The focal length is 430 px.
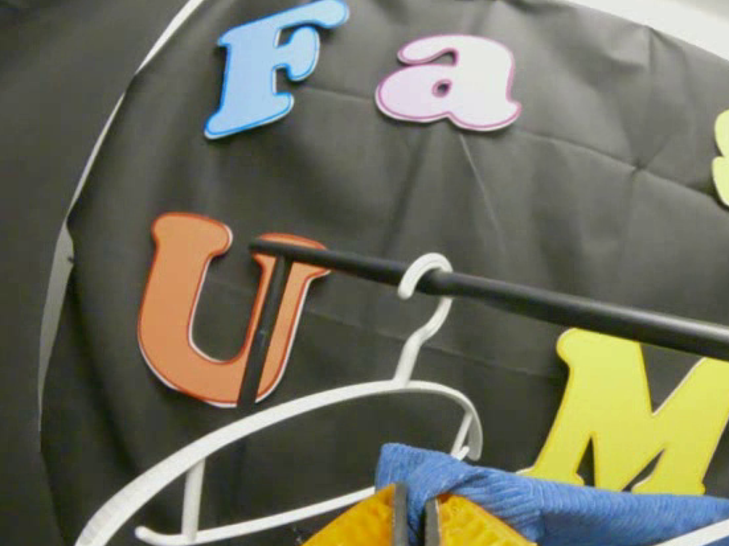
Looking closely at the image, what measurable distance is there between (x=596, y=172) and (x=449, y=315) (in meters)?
0.31

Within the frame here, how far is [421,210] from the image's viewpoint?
55.1 centimetres

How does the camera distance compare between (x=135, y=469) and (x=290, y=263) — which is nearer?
(x=290, y=263)

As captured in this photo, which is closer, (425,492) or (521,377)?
(425,492)

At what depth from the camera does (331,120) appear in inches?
23.02

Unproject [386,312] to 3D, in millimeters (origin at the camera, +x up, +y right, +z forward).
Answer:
(-58, 29, 546)

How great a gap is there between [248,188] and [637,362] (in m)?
0.60

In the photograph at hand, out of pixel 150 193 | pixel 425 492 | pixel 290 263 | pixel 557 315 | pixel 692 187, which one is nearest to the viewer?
pixel 425 492

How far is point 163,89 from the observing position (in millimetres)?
600

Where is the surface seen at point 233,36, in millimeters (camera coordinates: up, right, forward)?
(469, -242, 606)

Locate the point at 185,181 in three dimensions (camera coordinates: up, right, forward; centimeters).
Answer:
(16.0, -27.5, 59.4)

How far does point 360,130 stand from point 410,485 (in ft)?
1.82

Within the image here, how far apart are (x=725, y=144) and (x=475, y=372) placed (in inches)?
22.61

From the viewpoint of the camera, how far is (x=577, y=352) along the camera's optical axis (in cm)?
46.7

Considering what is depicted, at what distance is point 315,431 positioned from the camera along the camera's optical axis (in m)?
0.53

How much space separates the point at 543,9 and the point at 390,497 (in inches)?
32.53

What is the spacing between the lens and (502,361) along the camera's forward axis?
1.635ft

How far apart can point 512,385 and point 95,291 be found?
63.7 centimetres

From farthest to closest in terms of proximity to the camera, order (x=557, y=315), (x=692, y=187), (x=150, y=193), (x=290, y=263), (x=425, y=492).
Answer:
1. (x=150, y=193)
2. (x=692, y=187)
3. (x=290, y=263)
4. (x=557, y=315)
5. (x=425, y=492)

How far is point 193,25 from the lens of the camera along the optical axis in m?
0.61

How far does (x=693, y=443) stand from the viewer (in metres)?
0.41

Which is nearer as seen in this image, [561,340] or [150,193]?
[561,340]

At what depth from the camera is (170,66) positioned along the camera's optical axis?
0.60 meters
